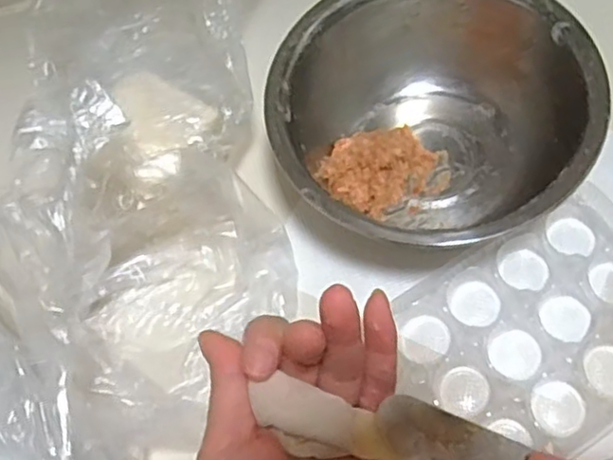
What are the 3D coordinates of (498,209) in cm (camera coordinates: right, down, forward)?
(14.2, -1.5, 45.9)

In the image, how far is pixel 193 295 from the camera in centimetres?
46.4

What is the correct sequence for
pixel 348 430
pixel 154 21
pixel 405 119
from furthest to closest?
pixel 154 21 → pixel 405 119 → pixel 348 430

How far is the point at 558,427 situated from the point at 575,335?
6.4 centimetres

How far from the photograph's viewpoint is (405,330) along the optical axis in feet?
1.419

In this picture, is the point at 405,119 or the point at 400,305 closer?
the point at 400,305

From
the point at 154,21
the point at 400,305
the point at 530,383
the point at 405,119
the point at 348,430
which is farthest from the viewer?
the point at 154,21

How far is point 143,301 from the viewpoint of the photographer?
0.470 meters

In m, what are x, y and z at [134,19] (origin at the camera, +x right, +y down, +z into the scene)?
(-0.134, -0.166, 0.535)

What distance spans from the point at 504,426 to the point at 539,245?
131 millimetres

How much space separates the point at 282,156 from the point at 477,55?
0.181m

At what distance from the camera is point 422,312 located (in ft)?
1.413

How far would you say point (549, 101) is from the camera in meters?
0.444

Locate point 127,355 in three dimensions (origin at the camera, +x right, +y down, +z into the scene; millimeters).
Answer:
(-122, 87, 452)

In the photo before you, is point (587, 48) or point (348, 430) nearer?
point (348, 430)

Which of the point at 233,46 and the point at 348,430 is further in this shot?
the point at 233,46

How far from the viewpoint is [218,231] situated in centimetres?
45.7

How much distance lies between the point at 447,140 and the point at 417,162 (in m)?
0.033

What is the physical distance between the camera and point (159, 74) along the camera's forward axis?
0.492m

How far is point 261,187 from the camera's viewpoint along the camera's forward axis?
48.8 cm

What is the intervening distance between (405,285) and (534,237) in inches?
3.83

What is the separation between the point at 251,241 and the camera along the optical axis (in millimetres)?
443

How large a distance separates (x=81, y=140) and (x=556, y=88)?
30.8cm
